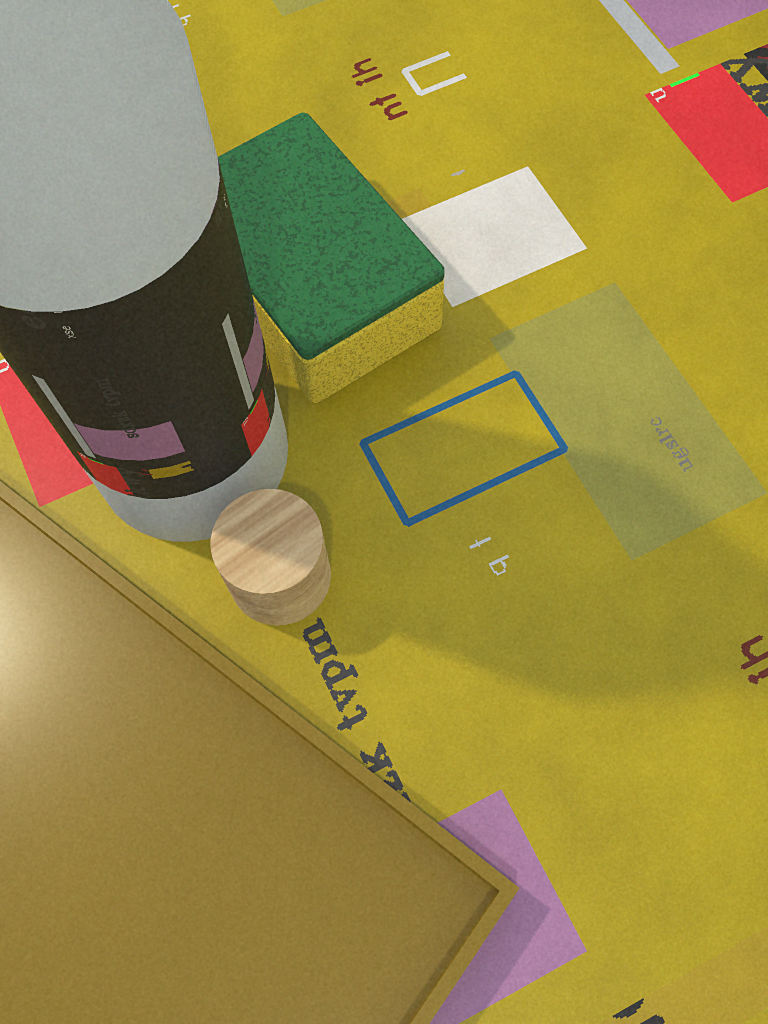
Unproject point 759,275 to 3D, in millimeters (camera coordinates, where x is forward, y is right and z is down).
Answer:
(413, 158, -100)

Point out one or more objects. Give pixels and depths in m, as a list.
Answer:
- cylinder [272, 556]: 0.330 m

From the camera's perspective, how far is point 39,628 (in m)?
0.36

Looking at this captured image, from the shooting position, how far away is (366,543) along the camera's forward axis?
37.0cm

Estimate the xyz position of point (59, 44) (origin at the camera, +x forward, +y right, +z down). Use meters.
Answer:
(0.186, -0.062, -0.089)

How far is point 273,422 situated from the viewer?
13.80 inches

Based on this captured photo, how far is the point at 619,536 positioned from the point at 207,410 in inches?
6.45

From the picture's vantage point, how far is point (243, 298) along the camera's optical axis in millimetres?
285

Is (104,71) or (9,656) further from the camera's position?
(9,656)

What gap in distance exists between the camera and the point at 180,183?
0.22 meters

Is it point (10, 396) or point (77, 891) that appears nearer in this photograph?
point (77, 891)

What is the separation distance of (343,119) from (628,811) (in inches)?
12.77

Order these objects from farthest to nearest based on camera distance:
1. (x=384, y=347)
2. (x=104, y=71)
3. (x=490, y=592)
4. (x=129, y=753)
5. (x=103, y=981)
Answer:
(x=384, y=347) > (x=490, y=592) > (x=129, y=753) > (x=103, y=981) > (x=104, y=71)

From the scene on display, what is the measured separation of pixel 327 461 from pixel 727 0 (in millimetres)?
311

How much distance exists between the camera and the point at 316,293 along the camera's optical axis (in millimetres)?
368

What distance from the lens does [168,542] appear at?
1.222ft

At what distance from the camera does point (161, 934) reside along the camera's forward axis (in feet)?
1.03
